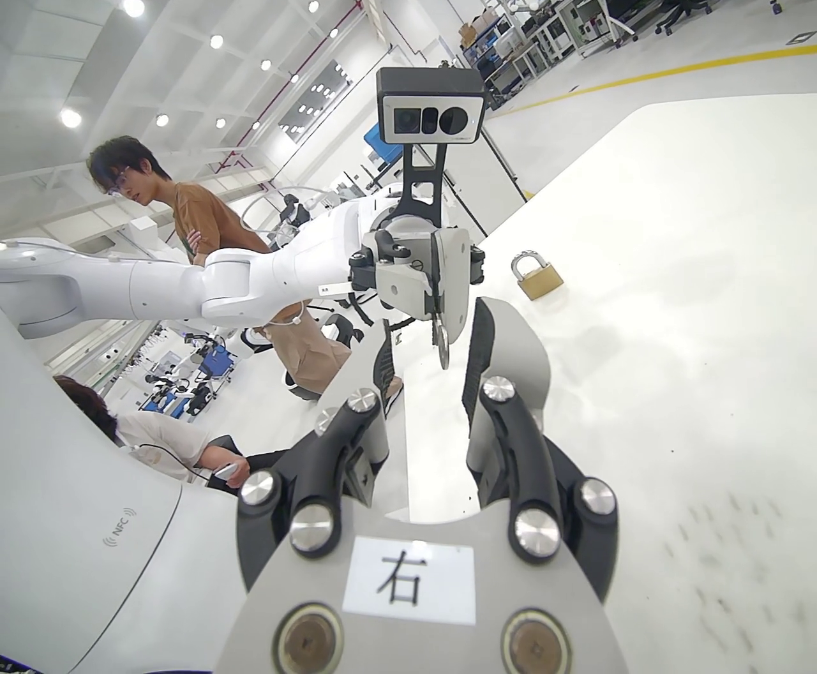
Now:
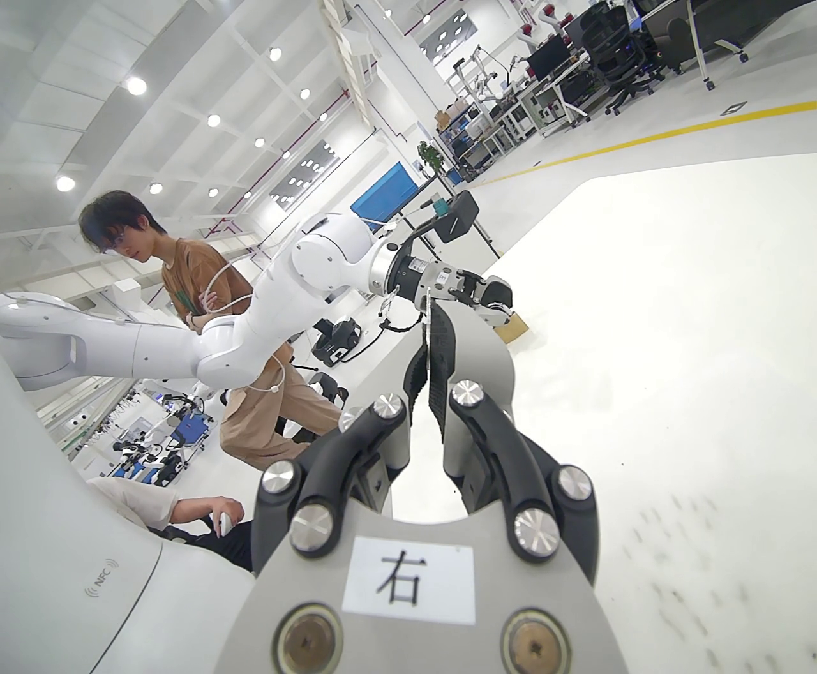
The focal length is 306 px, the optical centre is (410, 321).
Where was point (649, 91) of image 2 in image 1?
[707, 10]
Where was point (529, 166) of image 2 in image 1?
[564, 91]
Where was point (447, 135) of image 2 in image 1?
[472, 53]
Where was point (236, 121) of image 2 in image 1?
[240, 41]
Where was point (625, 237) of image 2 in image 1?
[691, 177]
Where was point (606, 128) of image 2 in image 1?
[655, 50]
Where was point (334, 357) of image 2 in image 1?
[349, 299]
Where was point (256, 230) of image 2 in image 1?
[267, 164]
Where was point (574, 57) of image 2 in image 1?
out of view
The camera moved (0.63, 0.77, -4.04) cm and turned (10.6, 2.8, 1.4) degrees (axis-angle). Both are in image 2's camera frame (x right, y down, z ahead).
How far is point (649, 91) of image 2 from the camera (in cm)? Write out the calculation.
Match in image 1: (707, 10)
Lens distortion: too large to triangulate
Depth ≈ 317.6 cm
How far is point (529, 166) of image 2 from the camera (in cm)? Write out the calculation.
Match in image 1: (564, 91)
Lens distortion: too large to triangulate
Depth ≈ 434.3 cm
